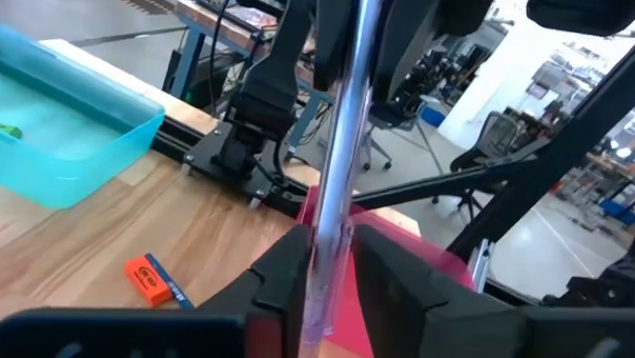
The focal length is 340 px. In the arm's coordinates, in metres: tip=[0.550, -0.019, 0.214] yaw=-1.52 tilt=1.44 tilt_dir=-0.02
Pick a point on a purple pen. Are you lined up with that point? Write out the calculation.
Purple pen: pixel (341, 148)
Where the gripper would land if it went straight down: (336, 243)
Error right in the picture ≈ -0.013 m
Error up in the picture ≈ 0.001 m
Picture right, in the arm's axes = (cos(yaw), sin(yaw)) = (cos(-1.52), sin(-1.52)) = (0.051, -0.999)
Picture up, in the arm's axes = (-sin(yaw), cos(yaw)) = (0.999, 0.051)
Move = error right × picture right + error up × picture up = -0.013 × (0.051, -0.999) + 0.001 × (0.999, 0.051) = (0.000, 0.013) m
New position = tip + move = (0.550, -0.019) + (0.000, 0.013) = (0.550, -0.006) m
Distance to move = √(0.000² + 0.013²) = 0.013 m
Lined up (within 0.02 m)? 0.013 < 0.02, so yes
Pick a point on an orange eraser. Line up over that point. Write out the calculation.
Orange eraser: pixel (155, 282)
Where the gripper would land if it went straight down: (336, 243)
Error right in the picture ≈ -0.066 m
Error up in the picture ≈ 0.151 m (as if seen from straight overhead; perspective puts the point's pixel below the landing spot)
Picture right, in the arm's axes = (cos(yaw), sin(yaw)) = (cos(-1.52), sin(-1.52)) = (0.051, -0.999)
Picture up, in the arm's axes = (-sin(yaw), cos(yaw)) = (0.999, 0.051)
Move = error right × picture right + error up × picture up = -0.066 × (0.051, -0.999) + 0.151 × (0.999, 0.051) = (0.147, 0.074) m
New position = tip + move = (0.550, -0.019) + (0.147, 0.074) = (0.697, 0.055) m
Distance to move = √(0.147² + 0.074²) = 0.165 m
Lined up to begin with (within 0.02 m)? 0.165 ≥ 0.02, so no
